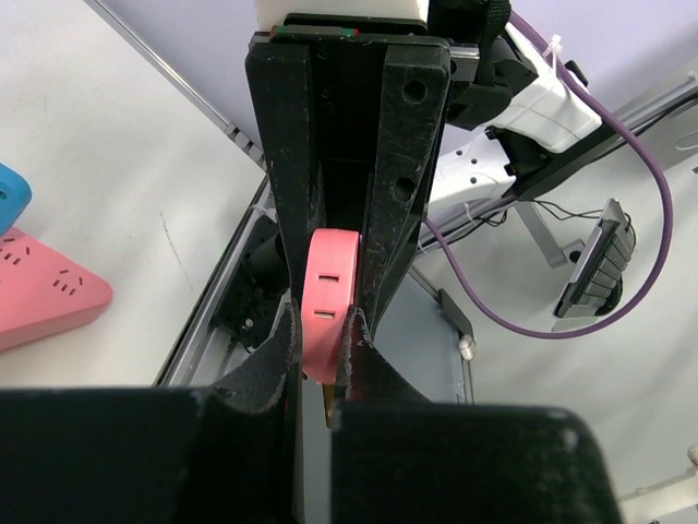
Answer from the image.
What's the camera's distance to the pink square plug seen at (327, 284)?
Options: 15 centimetres | 7 centimetres
Answer: 15 centimetres
Is the distance from the camera to pixel (275, 54) greater than the distance to the pink socket block seen at (44, 295)?
Options: No | Yes
Answer: No
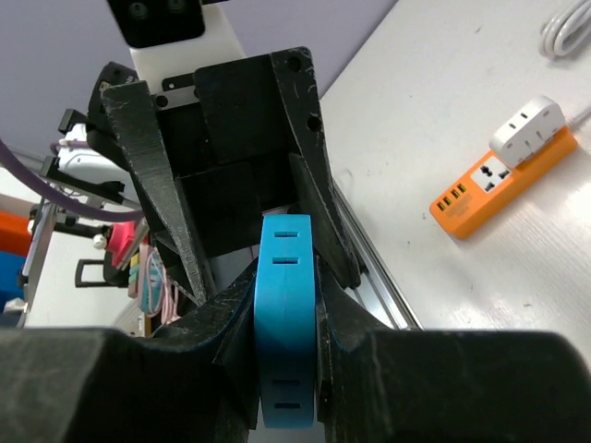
What's the camera's distance to the white adapter seen at (526, 129)?
Options: 34 centimetres | 18 centimetres | 64 centimetres
Answer: 34 centimetres
Is the distance from the camera to pixel (162, 241) greater than the distance to the plug seen at (287, 323)?
Options: Yes | No
Answer: Yes
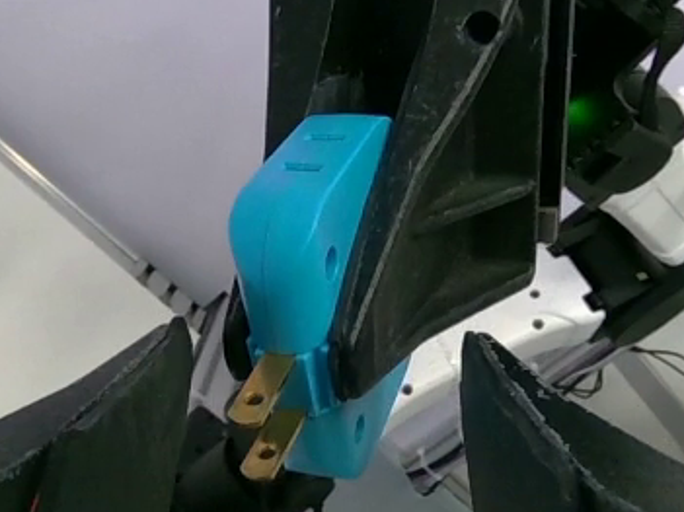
What's the camera's distance to the plug seen at (310, 271)?
Options: 13 centimetres | 26 centimetres
Answer: 13 centimetres
Is the distance from the camera to pixel (628, 483) greater than the distance to pixel (683, 37)?
Options: Yes | No
Answer: No
